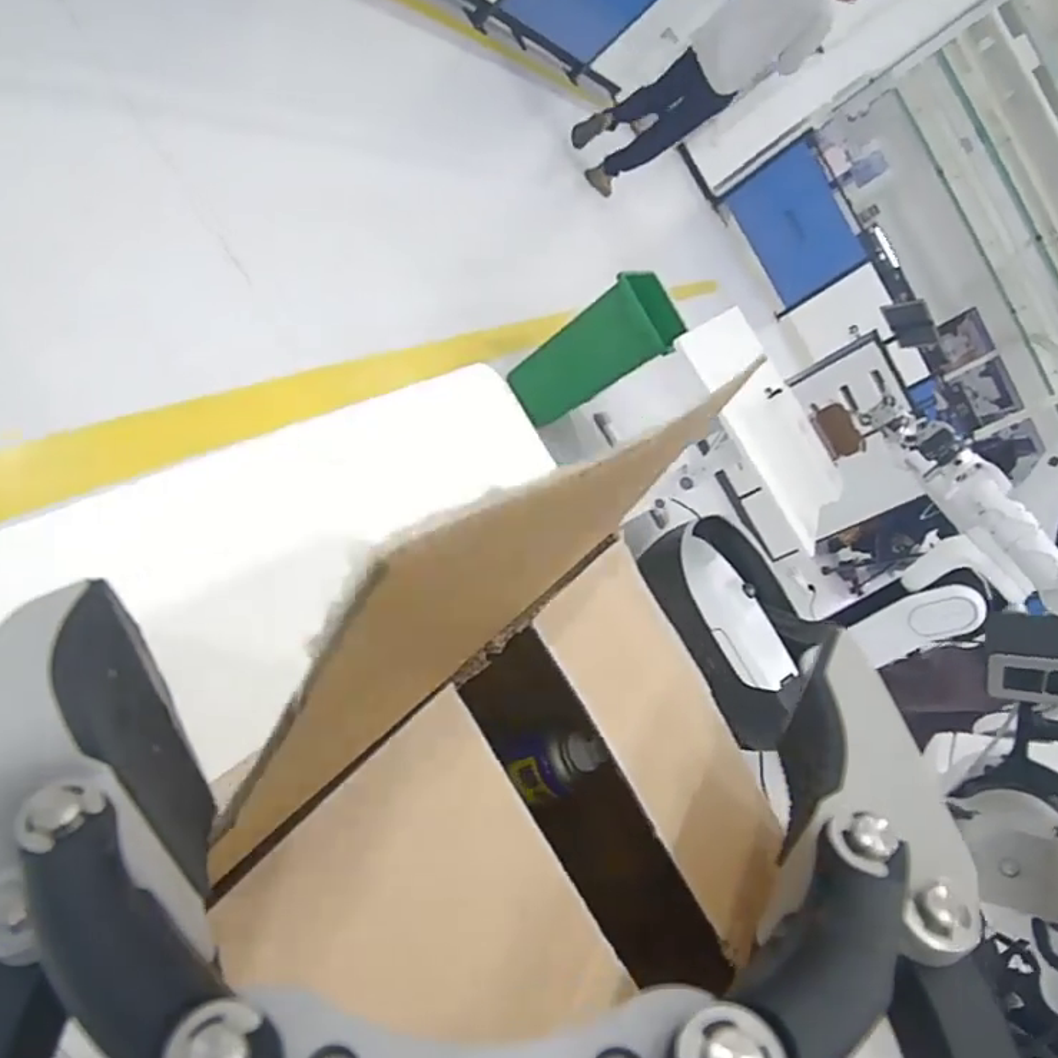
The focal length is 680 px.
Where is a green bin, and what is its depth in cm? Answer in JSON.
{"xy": [633, 324], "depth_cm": 180.8}
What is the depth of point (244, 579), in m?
0.389
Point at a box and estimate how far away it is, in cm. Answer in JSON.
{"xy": [384, 869], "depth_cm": 18.8}
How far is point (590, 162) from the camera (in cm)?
366.3
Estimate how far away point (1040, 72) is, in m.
4.180
